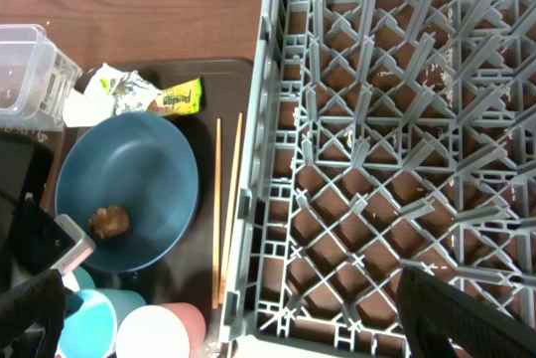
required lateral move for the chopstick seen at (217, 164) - left
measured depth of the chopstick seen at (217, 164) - 0.421 m
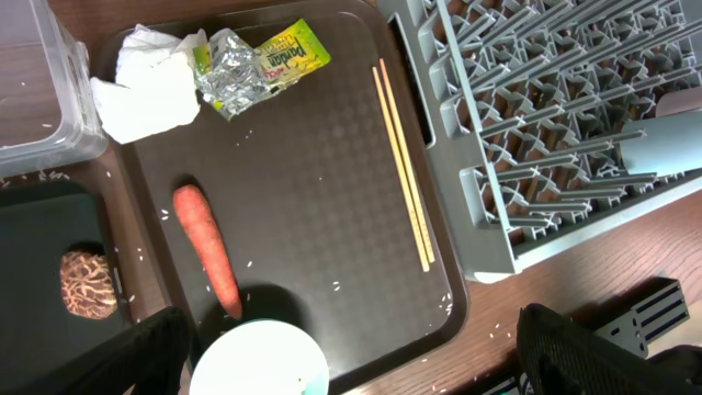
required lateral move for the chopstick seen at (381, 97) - right
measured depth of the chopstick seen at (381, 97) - 0.401 m
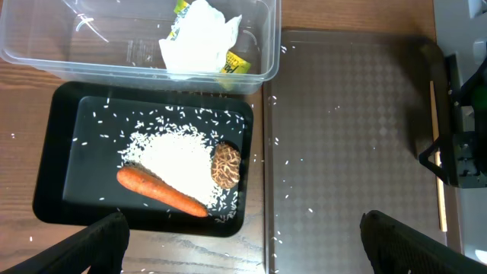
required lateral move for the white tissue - left
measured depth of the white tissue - 0.342 m
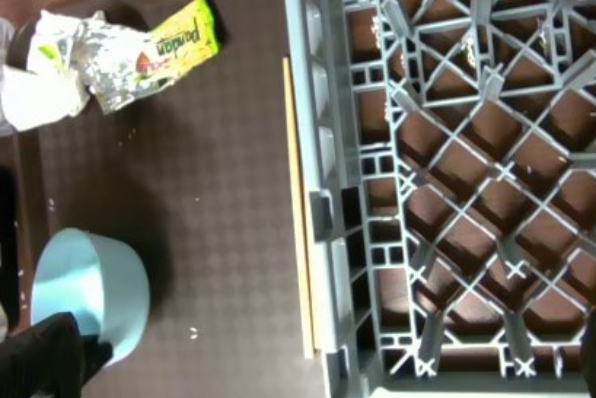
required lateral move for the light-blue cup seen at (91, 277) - left
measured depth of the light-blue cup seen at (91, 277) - 0.382 m
